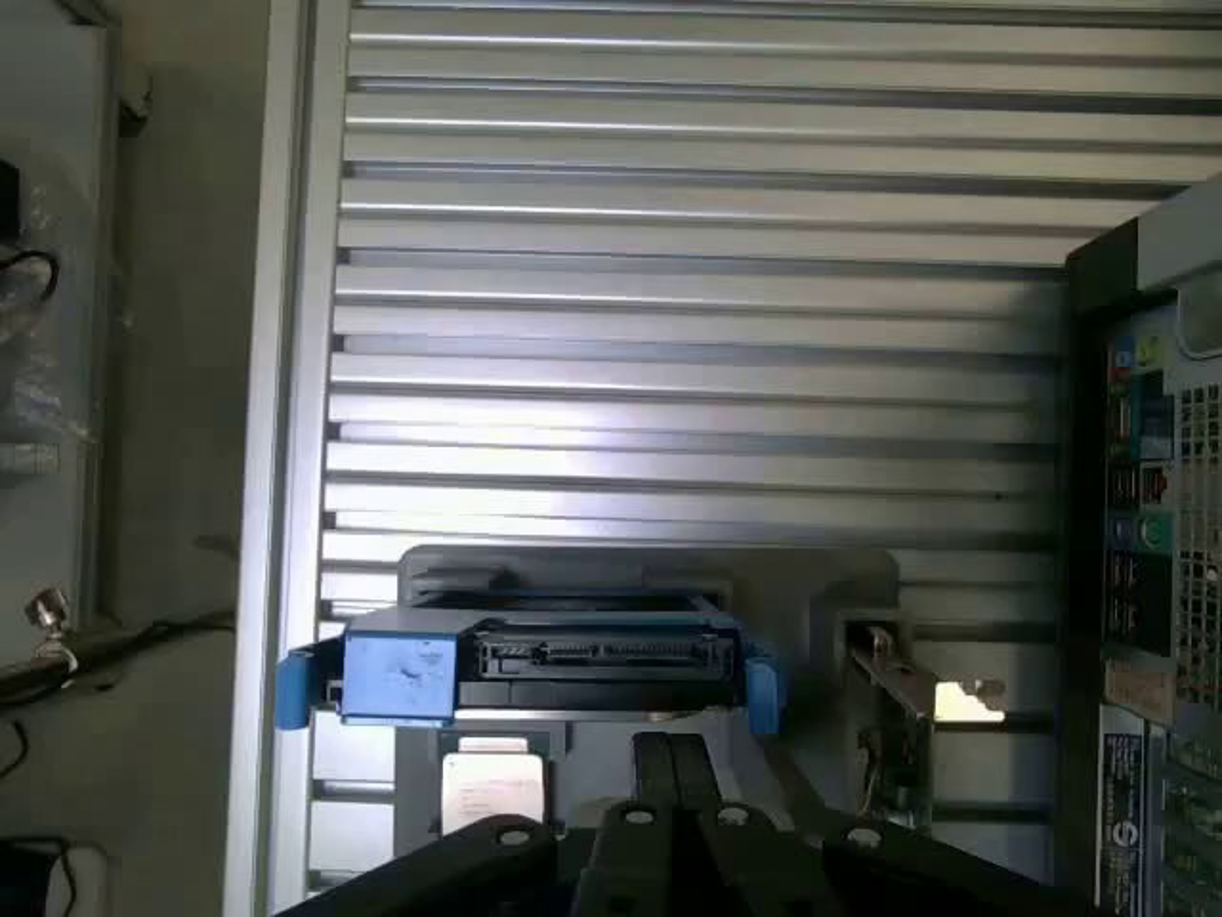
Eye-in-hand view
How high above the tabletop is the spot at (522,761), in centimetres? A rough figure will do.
Its height is 2 cm.

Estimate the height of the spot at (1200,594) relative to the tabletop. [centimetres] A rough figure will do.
Its height is 7 cm.

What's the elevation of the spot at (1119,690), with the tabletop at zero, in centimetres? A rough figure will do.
It's 3 cm up.

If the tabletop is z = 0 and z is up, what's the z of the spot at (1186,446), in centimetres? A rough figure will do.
Its height is 6 cm.

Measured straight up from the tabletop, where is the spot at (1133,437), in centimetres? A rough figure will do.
Its height is 4 cm.

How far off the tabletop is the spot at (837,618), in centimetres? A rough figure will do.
Its height is 4 cm.

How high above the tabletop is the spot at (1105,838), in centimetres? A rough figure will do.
It's 2 cm up.

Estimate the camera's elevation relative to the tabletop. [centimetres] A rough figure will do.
The camera is at 33 cm.

